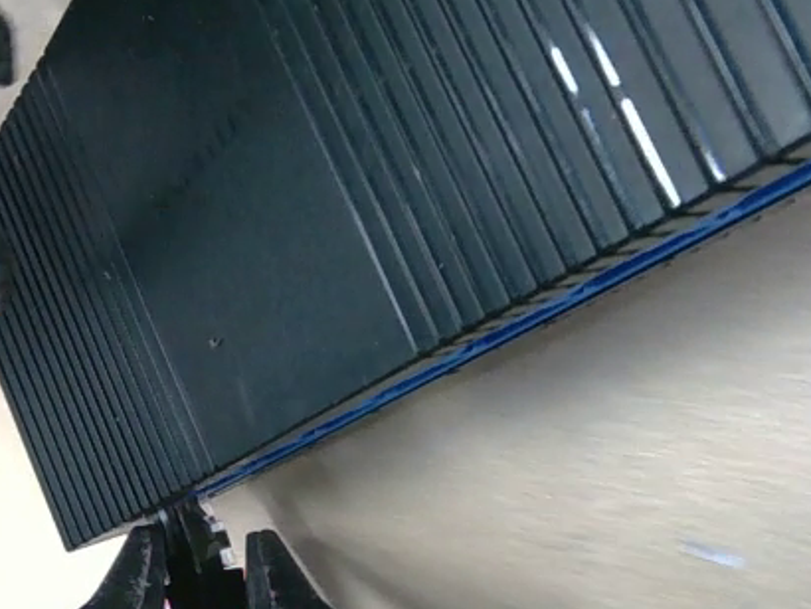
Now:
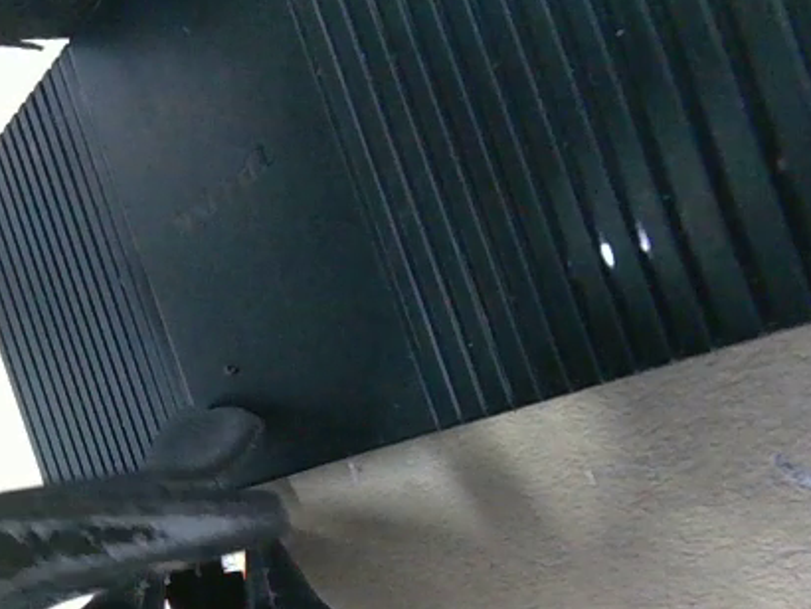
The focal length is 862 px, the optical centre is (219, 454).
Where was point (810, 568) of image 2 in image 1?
out of view
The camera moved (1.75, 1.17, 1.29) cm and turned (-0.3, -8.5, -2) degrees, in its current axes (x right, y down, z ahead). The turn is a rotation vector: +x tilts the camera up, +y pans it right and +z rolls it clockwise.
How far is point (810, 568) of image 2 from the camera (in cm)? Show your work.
Match in image 1: out of view, so can't triangulate
Depth ≈ 8.4 cm
